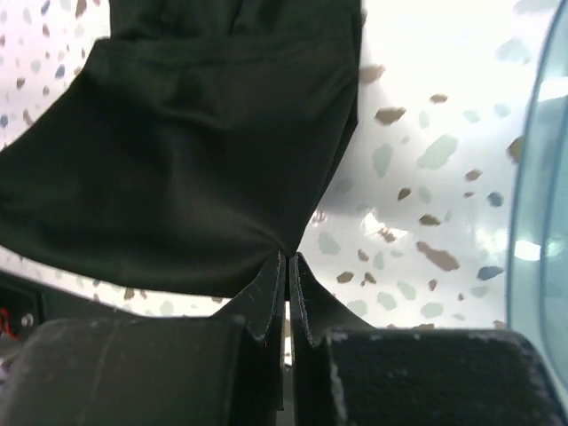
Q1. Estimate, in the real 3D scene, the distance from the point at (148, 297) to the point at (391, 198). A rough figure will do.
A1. 0.26 meters.

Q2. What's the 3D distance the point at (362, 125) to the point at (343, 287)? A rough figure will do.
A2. 0.12 meters.

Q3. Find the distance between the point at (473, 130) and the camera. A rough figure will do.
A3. 0.22 meters.

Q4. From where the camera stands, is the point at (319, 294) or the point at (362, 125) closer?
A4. The point at (319, 294).

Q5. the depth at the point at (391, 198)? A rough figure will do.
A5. 0.24 meters.

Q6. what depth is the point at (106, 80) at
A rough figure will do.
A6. 0.30 meters.

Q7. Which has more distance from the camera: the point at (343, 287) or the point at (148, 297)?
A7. The point at (148, 297).

